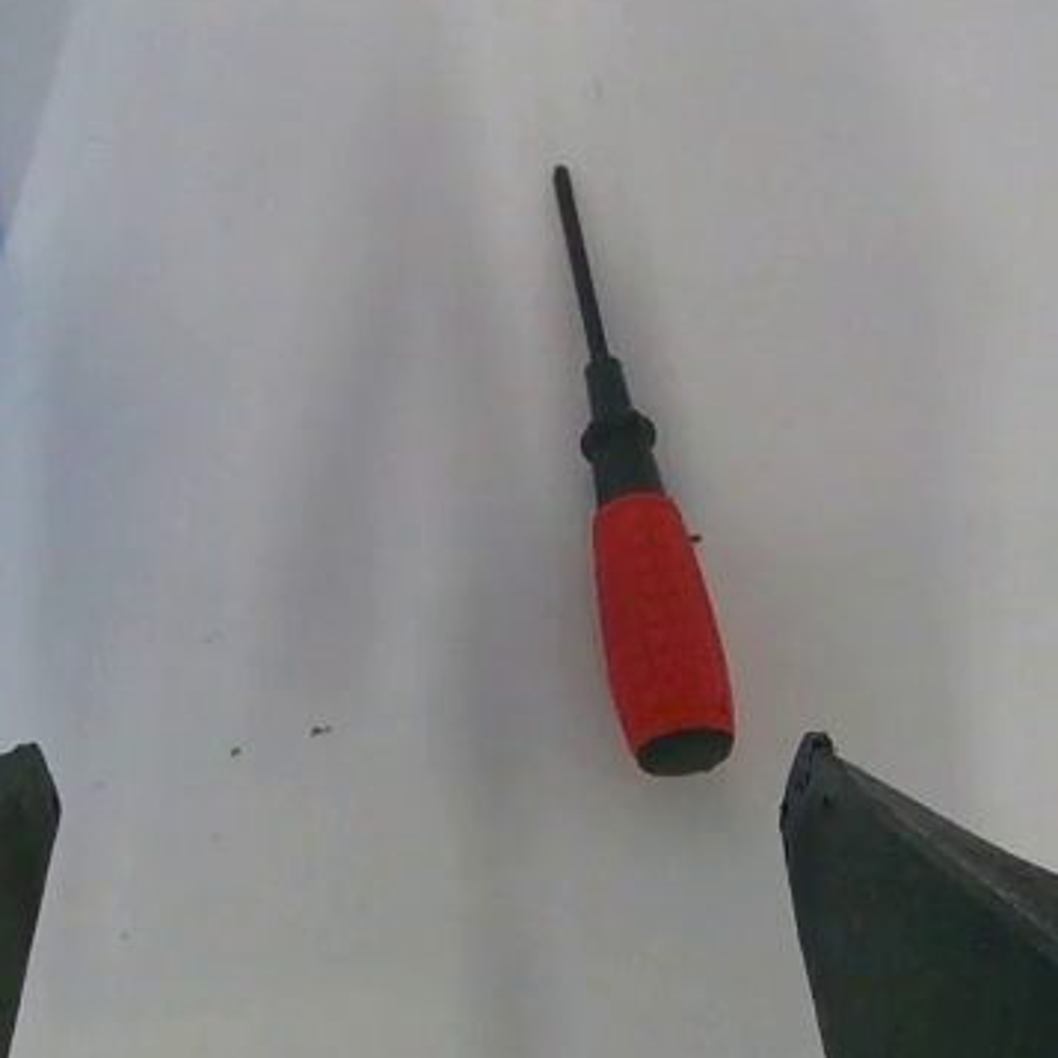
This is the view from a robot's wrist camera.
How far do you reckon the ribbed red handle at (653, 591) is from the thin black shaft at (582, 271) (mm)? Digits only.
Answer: 98
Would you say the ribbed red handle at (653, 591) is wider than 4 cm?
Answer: no
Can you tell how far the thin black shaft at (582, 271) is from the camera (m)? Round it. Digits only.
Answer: 0.31
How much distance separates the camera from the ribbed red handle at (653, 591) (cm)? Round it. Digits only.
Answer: 25
